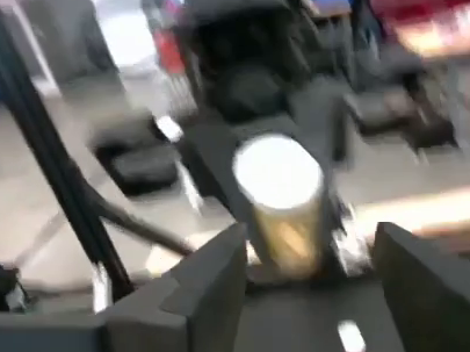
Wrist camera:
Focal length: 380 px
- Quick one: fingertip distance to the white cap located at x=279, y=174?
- approximately 0.029 m
